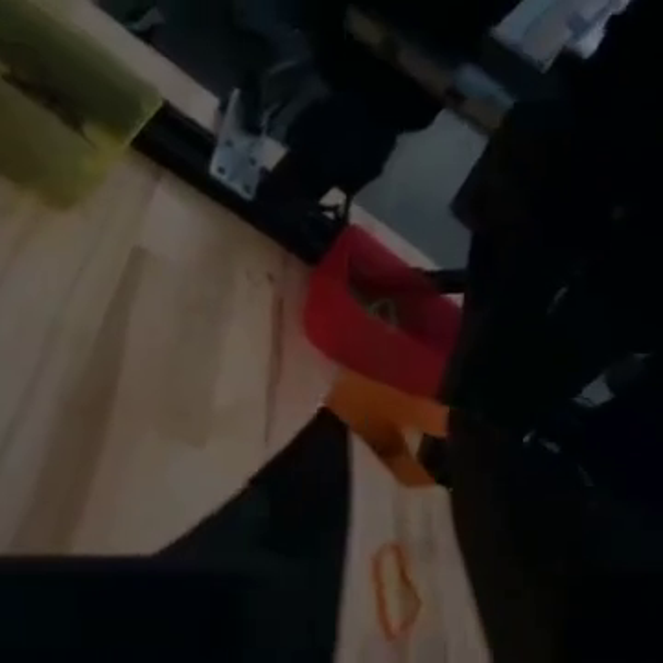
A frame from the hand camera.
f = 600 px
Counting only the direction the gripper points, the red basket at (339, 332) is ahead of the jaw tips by 41.5 centimetres.
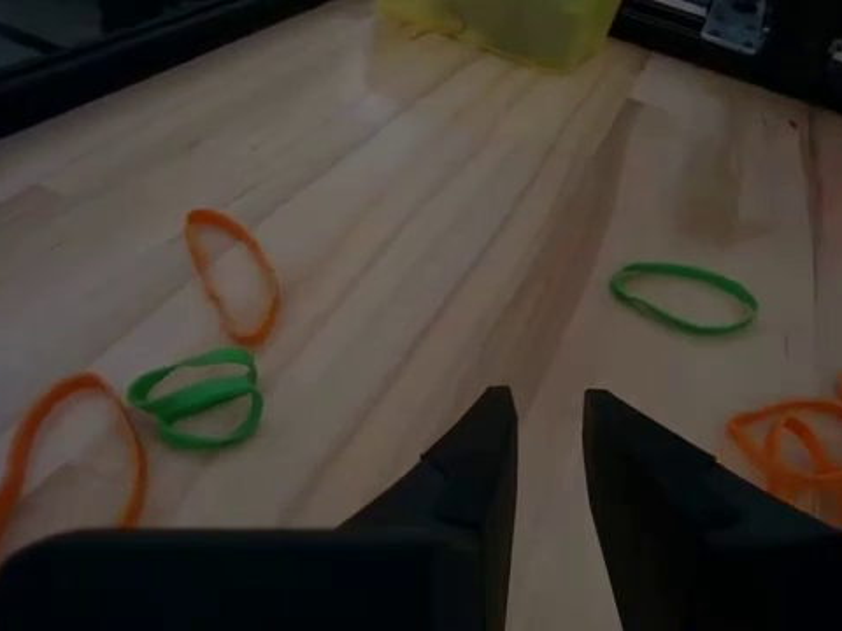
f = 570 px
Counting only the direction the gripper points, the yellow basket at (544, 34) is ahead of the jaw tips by 35.7 centimetres.
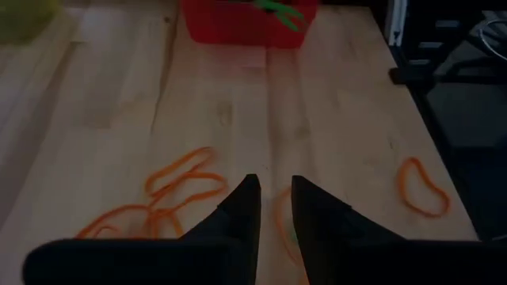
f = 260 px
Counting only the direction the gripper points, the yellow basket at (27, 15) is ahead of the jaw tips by 28.5 centimetres.
